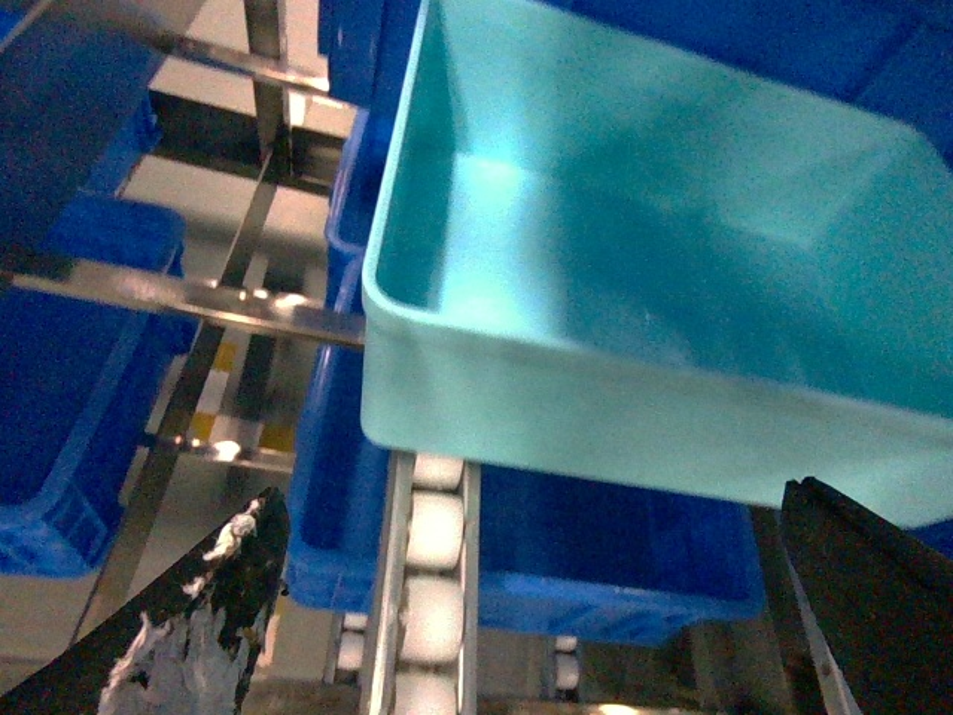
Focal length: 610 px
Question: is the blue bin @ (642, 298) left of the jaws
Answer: no

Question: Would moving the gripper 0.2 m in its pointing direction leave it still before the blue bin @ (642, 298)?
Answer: yes

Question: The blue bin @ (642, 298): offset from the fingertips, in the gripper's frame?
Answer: right: 0.086 m / down: 0.077 m / forward: 0.259 m

